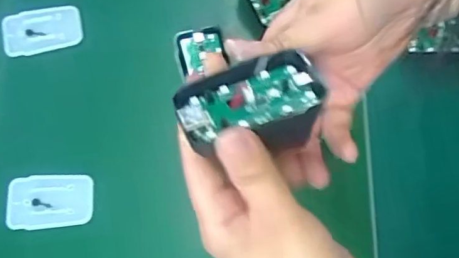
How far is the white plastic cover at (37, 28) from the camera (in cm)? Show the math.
Edge pixels: (1, 37), (82, 26)
True span ≈ 7.7 cm
Span in the image = sqrt((82 - 1)^2 + (37 - 26)^2) = 82 px
Focal length ≈ 490 px
Depth = focal length * true span / span in the image = 490 * 7.7 / 82 = 46.0 cm
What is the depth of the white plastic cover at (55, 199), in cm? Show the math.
Edge pixels: (6, 204), (94, 202)
True span ≈ 7.5 cm
Span in the image = sqrt((94 - 6)^2 + (204 - 202)^2) = 88 px
Depth = focal length * true span / span in the image = 490 * 7.5 / 88 = 41.8 cm
